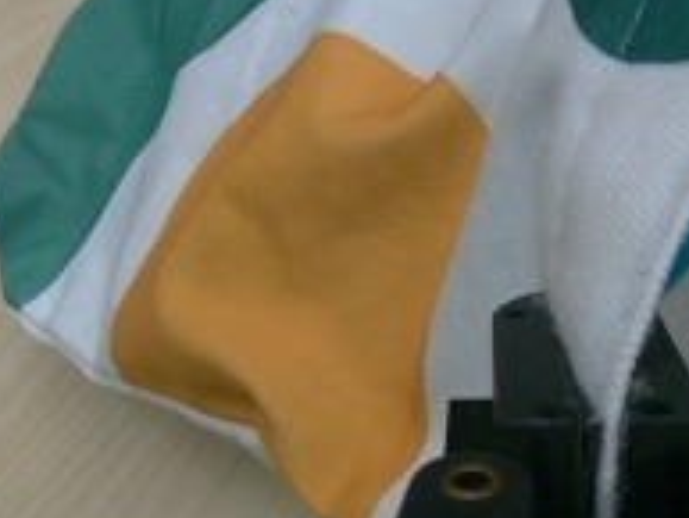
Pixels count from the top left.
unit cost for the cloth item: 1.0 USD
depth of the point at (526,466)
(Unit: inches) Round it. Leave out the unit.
3
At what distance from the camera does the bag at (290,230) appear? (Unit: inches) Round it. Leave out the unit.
10
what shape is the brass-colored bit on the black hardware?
round ring
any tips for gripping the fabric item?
pinch a fold, lift gently
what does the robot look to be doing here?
handling a piece of fabric
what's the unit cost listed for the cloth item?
1.0 USD
